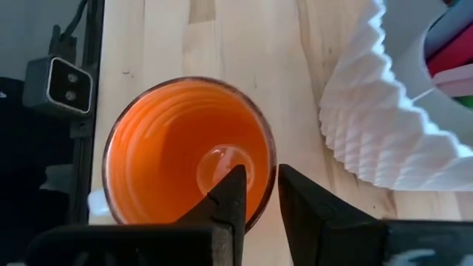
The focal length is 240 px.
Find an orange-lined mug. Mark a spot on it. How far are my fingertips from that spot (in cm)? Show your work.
Where the fingertips would meet: pixel (264, 174), depth ≈ 10.9 cm
Orange-lined mug: pixel (191, 131), depth ≈ 17.3 cm
Ahead = object depth − fingertip depth = 17.3 − 10.9 = 6.4 cm
Right of the fingertips ≈ -4.7 cm
Down from the fingertips ≈ -2.0 cm
Distance = √(ahead² + right² + down²) = √(6.4² + (-4.7)² + (-2.0)²) = 8.2 cm
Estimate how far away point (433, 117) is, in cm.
10.7
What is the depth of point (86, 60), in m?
0.26
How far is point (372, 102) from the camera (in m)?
0.10
